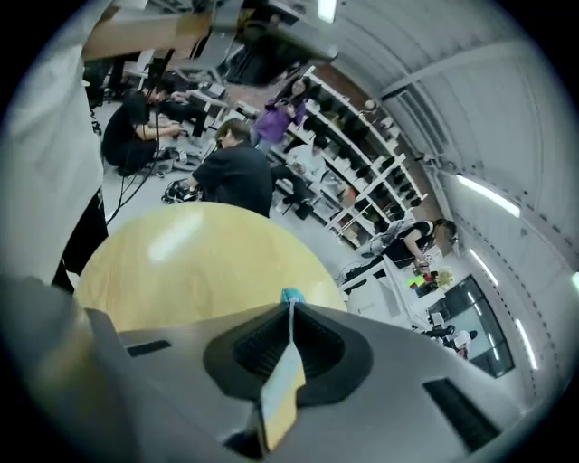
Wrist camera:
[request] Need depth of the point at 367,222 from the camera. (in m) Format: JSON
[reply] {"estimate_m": 2.66}
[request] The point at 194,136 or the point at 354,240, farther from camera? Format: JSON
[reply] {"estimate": "point at 354,240"}
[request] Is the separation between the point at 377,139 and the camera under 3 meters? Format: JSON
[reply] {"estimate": true}
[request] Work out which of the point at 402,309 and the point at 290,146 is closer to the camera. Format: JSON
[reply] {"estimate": "point at 402,309"}
